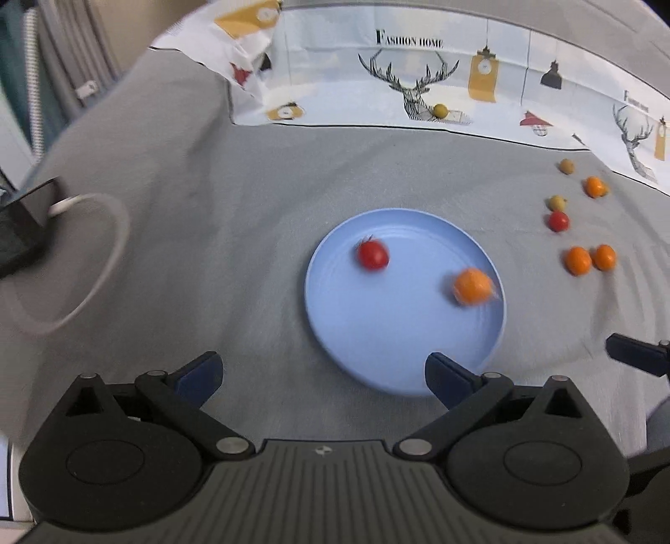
1. If you crop this photo a little at a time from the top edge, which of the yellow fruit at x=440, y=110 or the red tomato at x=372, y=255 gets cut off first?
A. the yellow fruit
B. the red tomato
A
2. If you faced the camera, which of your ears, right or left, would be farther from the orange fruit at x=473, y=286?
A. left
B. right
B
3. Which would a lidar pulse from the camera bounce back from sooner: the yellow fruit at x=440, y=110 or the red tomato at x=372, y=255?
A. the red tomato
B. the yellow fruit
A
4. If the yellow fruit at x=440, y=110 were knocked straight sideways toward the closer of the photo's left and right edges, which edge would it head for, right or left?
A. left
B. right
B
5. To lose sight of the yellow fruit at x=440, y=110 as quickly as possible by panning, which way should the camera go, right or left?
A. left
B. right
A
